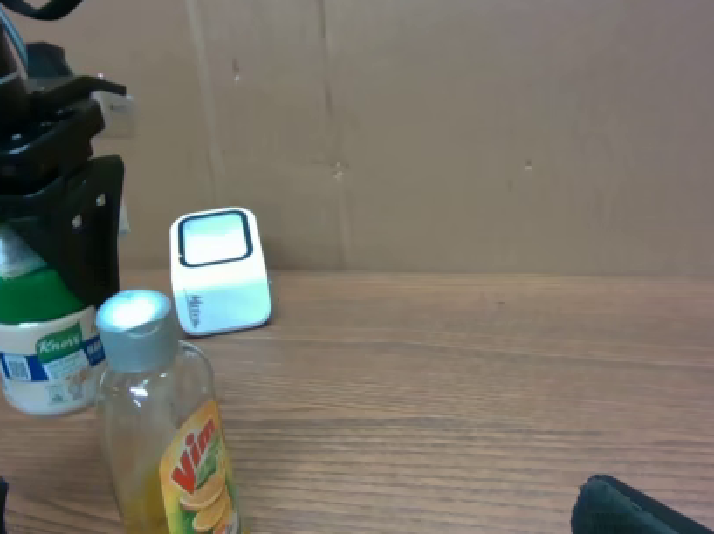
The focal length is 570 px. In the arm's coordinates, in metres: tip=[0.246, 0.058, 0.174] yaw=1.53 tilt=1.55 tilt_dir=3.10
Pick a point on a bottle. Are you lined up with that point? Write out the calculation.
Bottle: at (156, 398)
Spot straight below the gripper: below the picture
Gap right in the picture ≈ -0.069 m
Gap up in the picture ≈ 0.122 m
Picture right, in the arm's axes = (cos(yaw), sin(yaw)) = (cos(1.53), sin(1.53)) = (0.041, 0.999)
Picture up, in the arm's axes = (-sin(yaw), cos(yaw)) = (-0.999, 0.041)
Move = gap right · picture right + gap up · picture up = -0.069 · (0.041, 0.999) + 0.122 · (-0.999, 0.041) = (-0.125, -0.064) m
New position = tip + move = (0.246, 0.058) + (-0.125, -0.064) = (0.121, -0.006) m
Length of the move = √((-0.125)² + (-0.064)²) = 0.140 m
Lined up (within 0.02 m)? 0.140 ≥ 0.02, so no
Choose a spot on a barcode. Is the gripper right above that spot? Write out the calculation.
Barcode: at (16, 363)
Spot straight below the gripper: below the picture
Gap right in the picture ≈ -0.152 m
Gap up in the picture ≈ 0.167 m
Picture right, in the arm's axes = (cos(yaw), sin(yaw)) = (cos(1.53), sin(1.53)) = (0.041, 0.999)
Picture up, in the arm's axes = (-sin(yaw), cos(yaw)) = (-0.999, 0.041)
Move = gap right · picture right + gap up · picture up = -0.152 · (0.041, 0.999) + 0.167 · (-0.999, 0.041) = (-0.173, -0.145) m
New position = tip + move = (0.246, 0.058) + (-0.173, -0.145) = (0.073, -0.087) m
Length of the move = √((-0.173)² + (-0.145)²) = 0.226 m
Lined up (within 0.02 m)? 0.226 ≥ 0.02, so no
